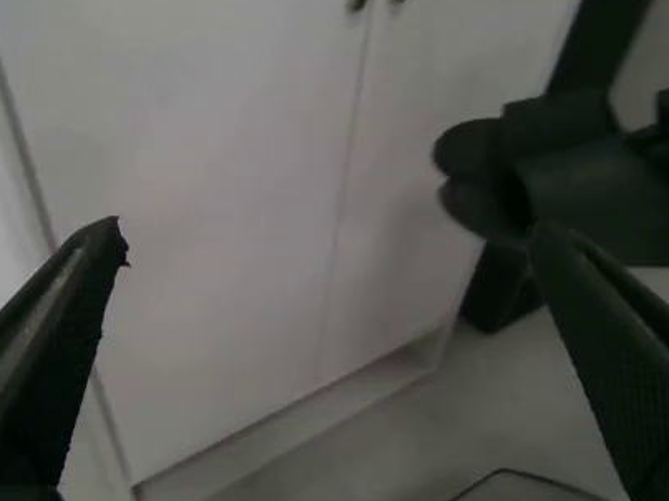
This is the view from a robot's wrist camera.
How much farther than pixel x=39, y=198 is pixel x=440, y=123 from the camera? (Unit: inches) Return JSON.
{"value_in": 6.6}
